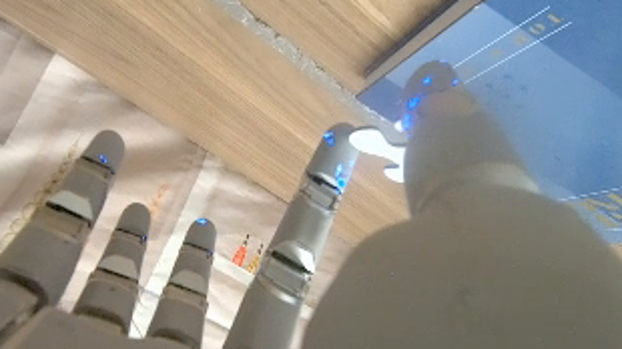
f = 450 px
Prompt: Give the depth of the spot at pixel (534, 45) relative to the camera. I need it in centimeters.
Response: about 25.5 centimeters

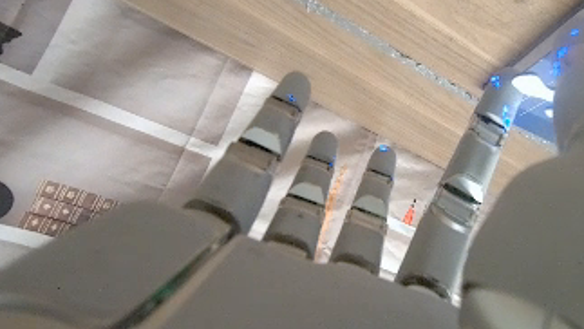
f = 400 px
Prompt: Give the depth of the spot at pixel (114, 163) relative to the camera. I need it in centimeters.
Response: about 61.0 centimeters

